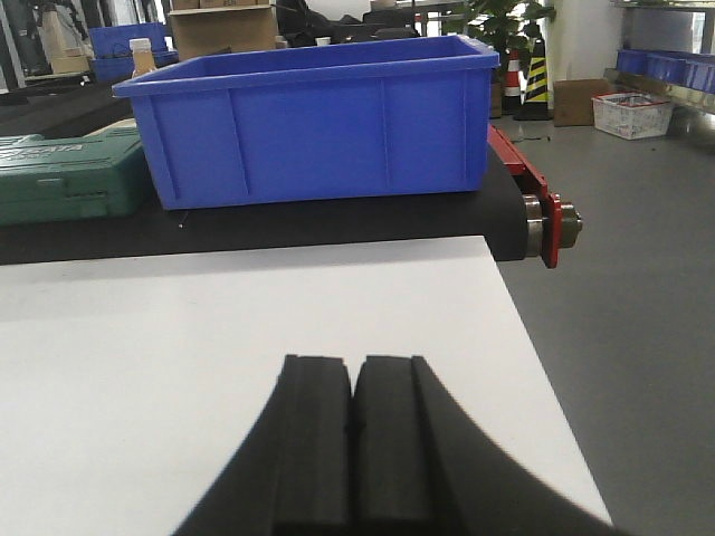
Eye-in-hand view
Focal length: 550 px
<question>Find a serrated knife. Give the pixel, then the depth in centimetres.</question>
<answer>No serrated knife visible.</answer>
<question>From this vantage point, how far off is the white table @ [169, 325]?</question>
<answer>57.1 cm.</answer>
